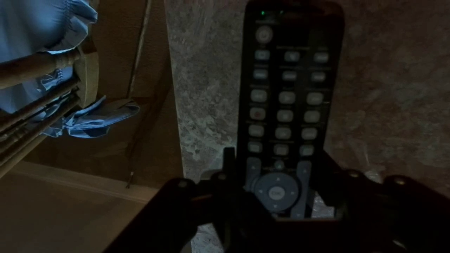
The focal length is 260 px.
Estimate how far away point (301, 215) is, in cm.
15.4
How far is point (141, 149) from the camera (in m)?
1.042
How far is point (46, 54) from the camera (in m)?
0.427
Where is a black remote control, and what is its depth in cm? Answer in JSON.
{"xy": [293, 31], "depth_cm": 12.2}
